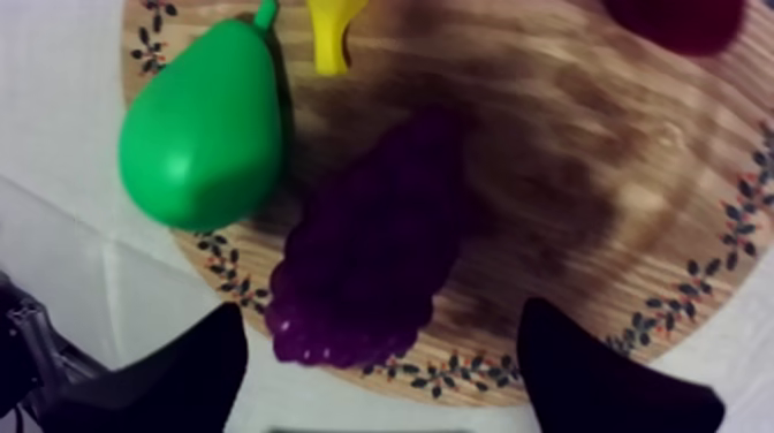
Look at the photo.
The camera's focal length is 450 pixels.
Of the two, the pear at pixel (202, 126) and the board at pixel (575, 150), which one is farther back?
The board.

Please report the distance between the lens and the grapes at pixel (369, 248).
Around 14.5 centimeters.

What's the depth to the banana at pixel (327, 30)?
Around 14.9 centimeters.

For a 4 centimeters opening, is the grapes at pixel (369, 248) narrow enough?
No.

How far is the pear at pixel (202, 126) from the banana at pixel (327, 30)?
Around 5.6 centimeters.

